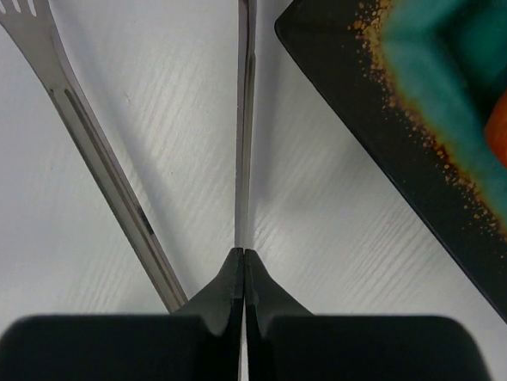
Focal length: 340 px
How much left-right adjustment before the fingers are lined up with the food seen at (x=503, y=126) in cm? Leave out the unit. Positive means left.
-9.4
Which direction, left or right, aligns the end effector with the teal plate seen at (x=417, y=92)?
right
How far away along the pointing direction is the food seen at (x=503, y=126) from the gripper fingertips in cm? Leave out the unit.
1.8
